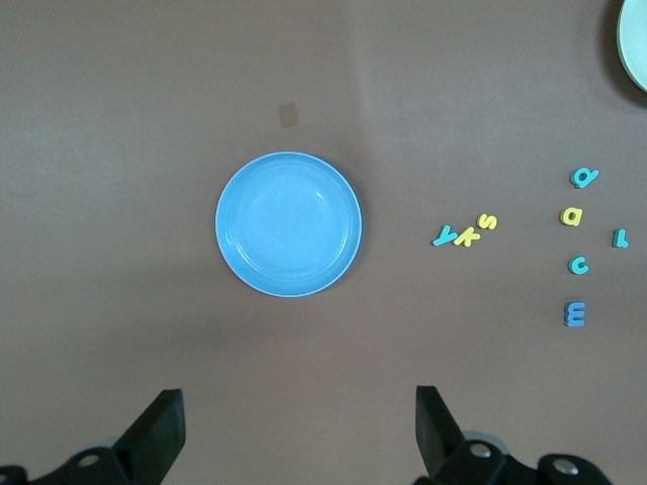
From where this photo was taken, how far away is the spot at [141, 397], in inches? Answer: around 23.4 in
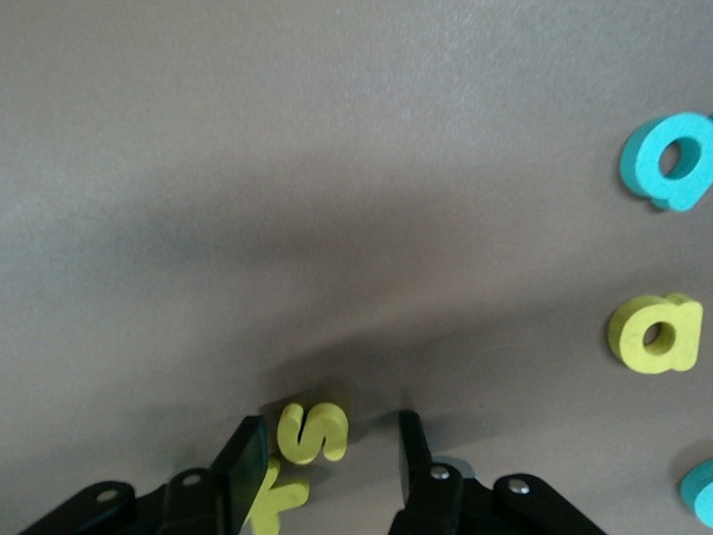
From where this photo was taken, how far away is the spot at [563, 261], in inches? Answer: around 5.4 in
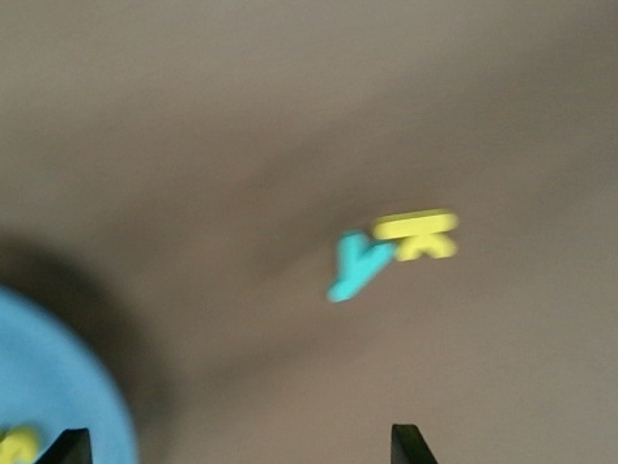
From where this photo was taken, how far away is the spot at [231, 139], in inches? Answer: around 8.2 in
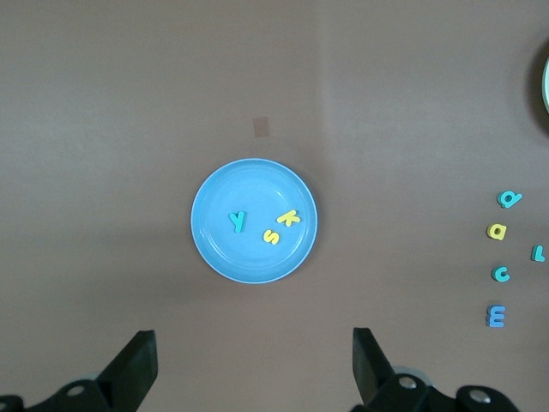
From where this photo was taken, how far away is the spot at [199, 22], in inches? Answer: around 19.9 in
